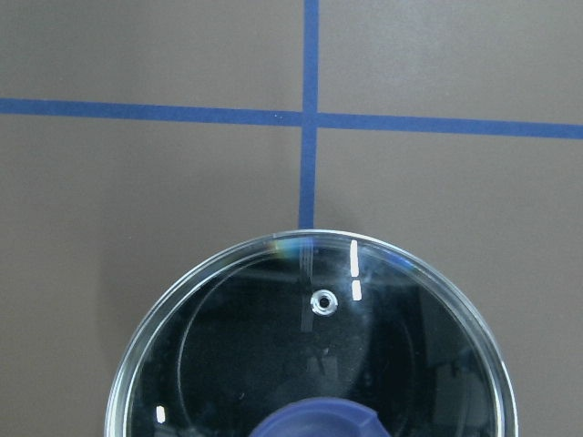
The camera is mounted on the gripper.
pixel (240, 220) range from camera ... 28 centimeters.
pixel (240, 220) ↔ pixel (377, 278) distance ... 10 centimeters.
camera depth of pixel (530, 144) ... 29 centimeters.
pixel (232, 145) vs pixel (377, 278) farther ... Pixel (232, 145).
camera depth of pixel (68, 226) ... 27 centimeters.
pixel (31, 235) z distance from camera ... 27 centimeters.
